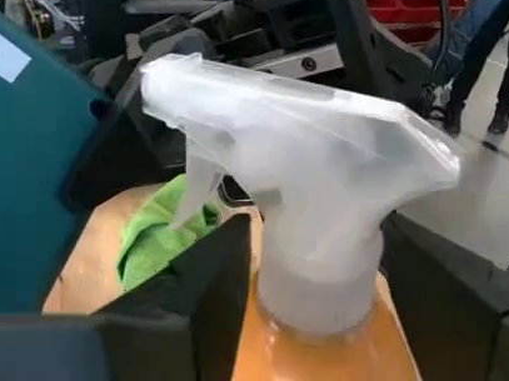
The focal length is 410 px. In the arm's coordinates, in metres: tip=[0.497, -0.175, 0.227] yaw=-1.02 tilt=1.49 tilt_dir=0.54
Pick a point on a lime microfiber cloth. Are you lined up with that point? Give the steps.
Lime microfiber cloth: pixel (155, 244)
Going straight down, the gripper lands at: (317, 231)
Gap right in the image ≈ -0.108 m
Gap up in the image ≈ 0.193 m (as if seen from straight overhead; perspective puts the point's pixel below the landing spot)
Image right, in the arm's axes = (cos(yaw), sin(yaw)) = (cos(-1.02), sin(-1.02)) = (0.523, -0.852)
Image up, in the arm's axes = (-sin(yaw), cos(yaw)) = (0.852, 0.523)
Move = gap right × image right + gap up × image up = -0.108 × (0.523, -0.852) + 0.193 × (0.852, 0.523) = (0.108, 0.193) m
Target = tip + move = (0.497, -0.175) + (0.108, 0.193) = (0.605, 0.018) m
Length of the move = √(0.108² + 0.193²) = 0.221 m
Lined up (within 0.02 m)? 0.221 ≥ 0.02, so no
